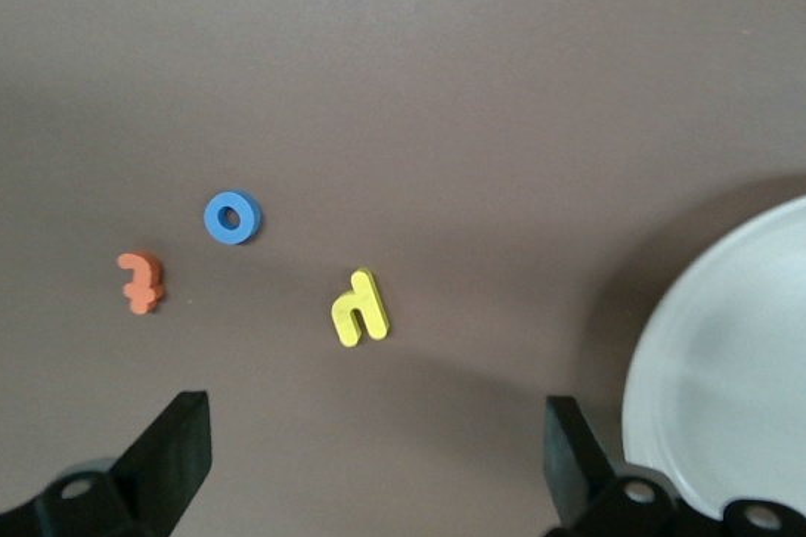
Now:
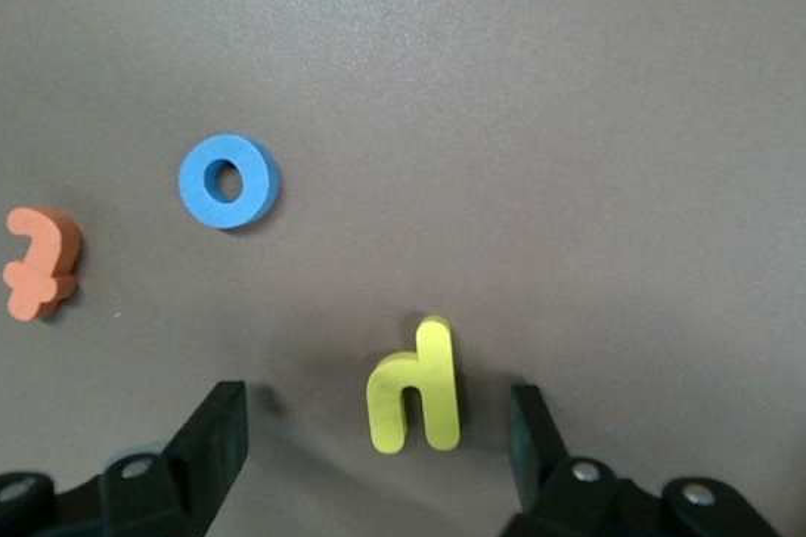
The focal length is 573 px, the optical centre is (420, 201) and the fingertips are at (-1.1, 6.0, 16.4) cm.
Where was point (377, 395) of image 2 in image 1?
[338, 317]
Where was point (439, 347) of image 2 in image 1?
[365, 284]
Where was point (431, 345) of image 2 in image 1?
[361, 285]
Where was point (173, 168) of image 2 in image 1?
[200, 215]
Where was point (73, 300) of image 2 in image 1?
[164, 298]
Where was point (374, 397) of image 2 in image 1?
[336, 318]
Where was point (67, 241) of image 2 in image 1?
[153, 267]
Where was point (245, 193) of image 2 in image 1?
[242, 223]
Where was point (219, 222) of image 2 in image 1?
[231, 240]
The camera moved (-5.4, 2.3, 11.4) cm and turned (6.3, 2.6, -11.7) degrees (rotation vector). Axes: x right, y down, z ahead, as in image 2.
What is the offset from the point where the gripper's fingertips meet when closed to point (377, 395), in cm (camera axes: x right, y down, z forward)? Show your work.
In image 1: (338, 317)
Lens distortion: small
With the camera's turn undone = (338, 317) rotated by (-6.3, -2.6, 11.7) degrees = (280, 363)
Shift in x = 280 - 377 = -97 px
Pixels from centre = 280 - 420 = -140 px
Depth = (focal length · move right - pixels from centre · move ahead) / shift = (573 · (-5.4) - (-140) · 11.4) / (-97) = (-3094.2 - (-1596)) / (-97) = -1498.2 / (-97) = 15.4 cm
Right of the camera = (x - centre x) · depth / focal length = (377 - 420) · 15.4 / 573 = -1.2 cm
Down from the camera = (y - centre y) · depth / focal length = (395 - 201) · 15.4 / 573 = 5.2 cm
From the fingertips = (right, down, depth) - fingertips = (-1.2, 5.2, 15.4) - (-1.1, 6.0, 16.4) = (-0.1, -0.8, -1.0) cm
Would closing now pinch that exact spot? yes
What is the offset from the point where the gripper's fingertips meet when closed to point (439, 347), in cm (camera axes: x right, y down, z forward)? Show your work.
In image 1: (365, 284)
Lens distortion: small
With the camera's turn undone = (365, 284) rotated by (-6.3, -2.6, 11.7) degrees = (315, 334)
Shift in x = 315 - 439 = -124 px
Pixels from centre = 315 - 420 = -105 px
Depth = (focal length · move right - pixels from centre · move ahead) / shift = (573 · (-5.4) - (-105) · 11.4) / (-124) = (-3094.2 - (-1197)) / (-124) = -1897.2 / (-124) = 15.3 cm
Right of the camera = (x - centre x) · depth / focal length = (439 - 420) · 15.3 / 573 = 0.5 cm
Down from the camera = (y - centre y) · depth / focal length = (347 - 201) · 15.3 / 573 = 3.9 cm
From the fingertips = (right, down, depth) - fingertips = (0.5, 3.9, 15.3) - (-1.1, 6.0, 16.4) = (1.6, -2.1, -1.1) cm
Would closing now pinch that exact spot? no
